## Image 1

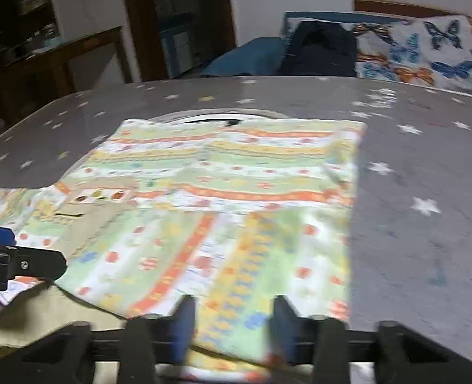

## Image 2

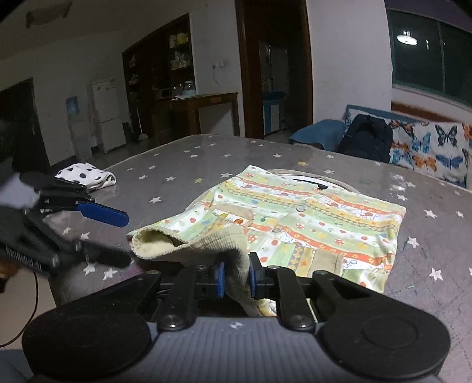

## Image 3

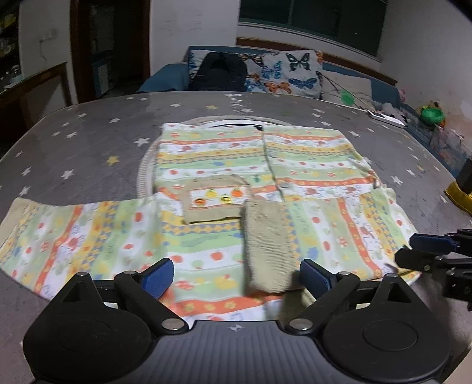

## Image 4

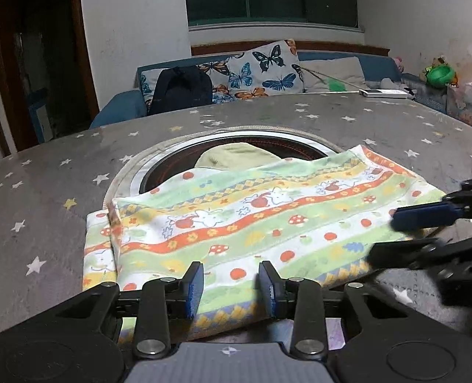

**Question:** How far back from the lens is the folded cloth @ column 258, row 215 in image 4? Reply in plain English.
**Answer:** Along the camera's viewing axis, the folded cloth @ column 258, row 215 in image 4 is 0.21 m out.

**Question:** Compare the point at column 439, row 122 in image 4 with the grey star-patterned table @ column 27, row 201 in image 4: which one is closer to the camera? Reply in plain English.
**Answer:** Depth-wise, of the point at column 439, row 122 in image 4 and the grey star-patterned table @ column 27, row 201 in image 4, the nearer is the grey star-patterned table @ column 27, row 201 in image 4.

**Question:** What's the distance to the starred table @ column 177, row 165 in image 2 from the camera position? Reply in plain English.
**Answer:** Measured from the camera, the starred table @ column 177, row 165 in image 2 is 0.56 m away.

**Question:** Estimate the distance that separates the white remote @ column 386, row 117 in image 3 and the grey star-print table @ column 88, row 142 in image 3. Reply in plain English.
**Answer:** The white remote @ column 386, row 117 in image 3 and the grey star-print table @ column 88, row 142 in image 3 sit about 0.84 m from each other.

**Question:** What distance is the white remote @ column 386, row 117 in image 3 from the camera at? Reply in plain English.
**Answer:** The camera sees the white remote @ column 386, row 117 in image 3 at a depth of 0.57 m.

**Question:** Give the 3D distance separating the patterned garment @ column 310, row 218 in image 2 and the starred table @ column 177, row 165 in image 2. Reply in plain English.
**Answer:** Measured in 3D, the distance from the patterned garment @ column 310, row 218 in image 2 to the starred table @ column 177, row 165 in image 2 is 0.38 m.

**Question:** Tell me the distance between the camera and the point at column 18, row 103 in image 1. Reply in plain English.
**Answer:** The point at column 18, row 103 in image 1 is at a depth of 2.98 m.

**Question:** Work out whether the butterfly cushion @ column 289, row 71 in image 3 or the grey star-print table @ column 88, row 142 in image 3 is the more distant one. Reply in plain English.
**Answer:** Between the butterfly cushion @ column 289, row 71 in image 3 and the grey star-print table @ column 88, row 142 in image 3, the more distant from the lens is the butterfly cushion.

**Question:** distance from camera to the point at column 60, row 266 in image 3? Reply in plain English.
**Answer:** The range from the camera to the point at column 60, row 266 in image 3 is 0.15 m.

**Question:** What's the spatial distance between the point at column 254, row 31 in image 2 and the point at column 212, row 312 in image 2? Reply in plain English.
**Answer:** Measured point to point, the point at column 254, row 31 in image 2 and the point at column 212, row 312 in image 2 are 2.87 m apart.

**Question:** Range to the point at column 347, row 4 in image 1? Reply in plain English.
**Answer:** The estimated depth of the point at column 347, row 4 in image 1 from the camera is 1.67 m.

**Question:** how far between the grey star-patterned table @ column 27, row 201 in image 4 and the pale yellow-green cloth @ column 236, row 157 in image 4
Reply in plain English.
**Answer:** Between the grey star-patterned table @ column 27, row 201 in image 4 and the pale yellow-green cloth @ column 236, row 157 in image 4, the distance is 0.29 m.

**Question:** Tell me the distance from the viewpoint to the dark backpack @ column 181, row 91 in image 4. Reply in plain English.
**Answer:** The dark backpack @ column 181, row 91 in image 4 has a depth from the camera of 1.34 m.

